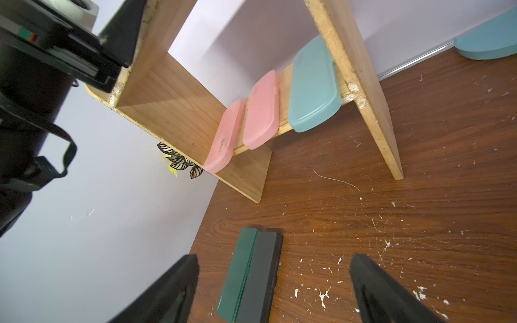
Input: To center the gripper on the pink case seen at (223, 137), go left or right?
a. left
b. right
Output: a
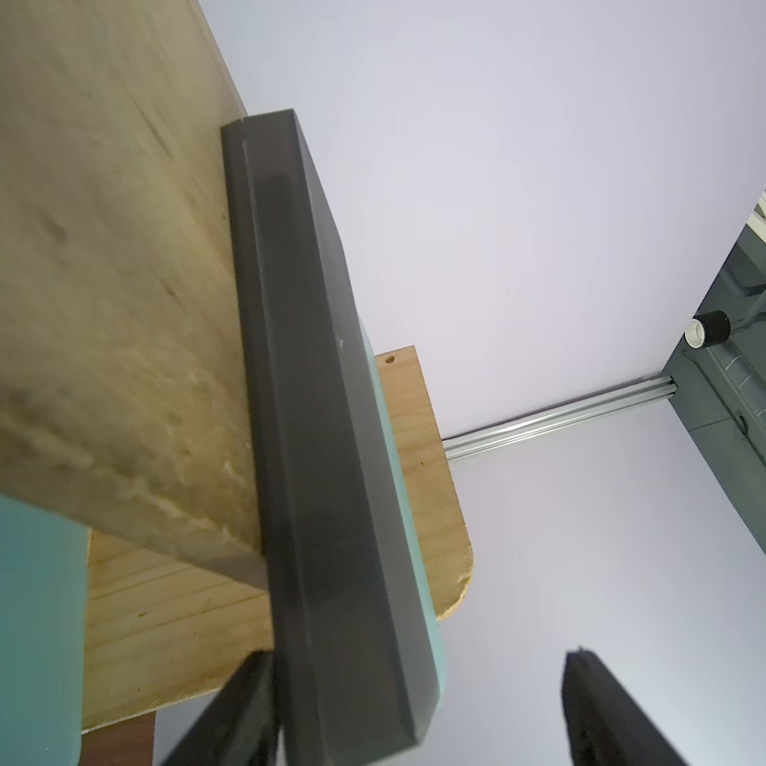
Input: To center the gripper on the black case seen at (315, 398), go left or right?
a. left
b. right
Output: a
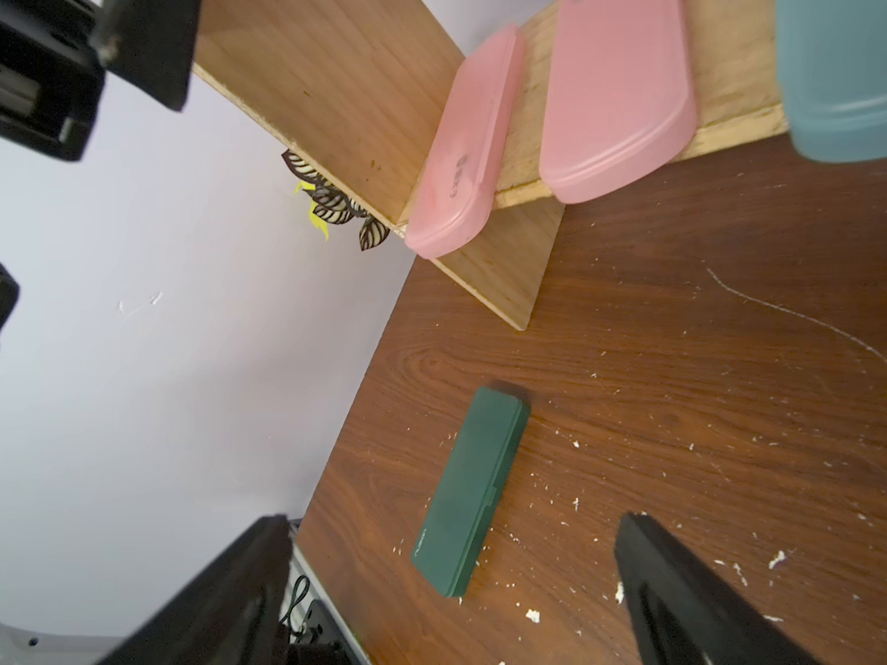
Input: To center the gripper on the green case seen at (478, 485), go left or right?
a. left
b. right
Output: b
